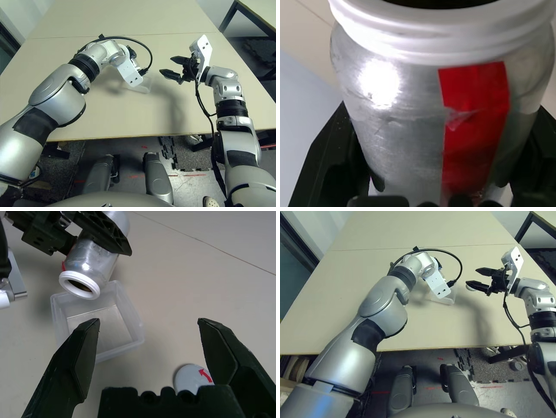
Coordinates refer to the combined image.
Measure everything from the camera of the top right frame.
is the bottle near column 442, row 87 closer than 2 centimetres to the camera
nope
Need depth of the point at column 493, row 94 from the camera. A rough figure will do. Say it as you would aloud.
six centimetres
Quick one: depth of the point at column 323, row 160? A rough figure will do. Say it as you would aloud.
eight centimetres
